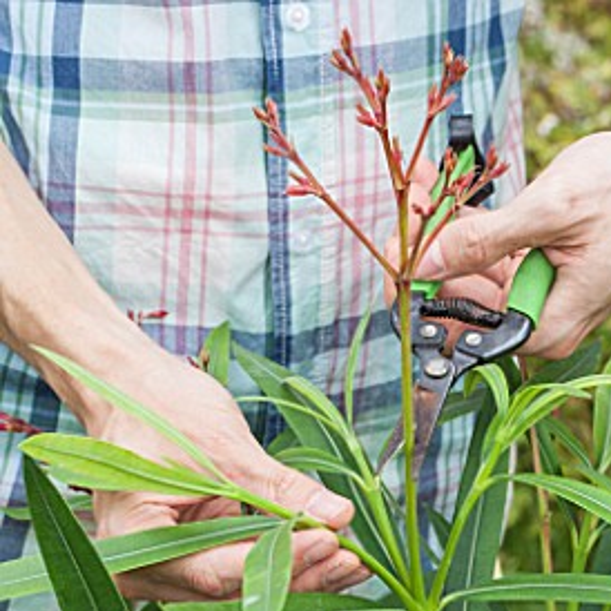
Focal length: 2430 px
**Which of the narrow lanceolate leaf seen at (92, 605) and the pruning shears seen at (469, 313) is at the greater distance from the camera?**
It's the pruning shears.

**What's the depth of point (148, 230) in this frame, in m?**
It's roughly 1.413 meters from the lens.

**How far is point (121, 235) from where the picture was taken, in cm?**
About 141.1 centimeters from the camera.

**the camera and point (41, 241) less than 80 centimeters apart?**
No.

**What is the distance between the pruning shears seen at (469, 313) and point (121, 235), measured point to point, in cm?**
Somewhere around 28.7 centimeters.

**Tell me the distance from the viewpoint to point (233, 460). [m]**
The camera is 1.126 meters from point (233, 460).

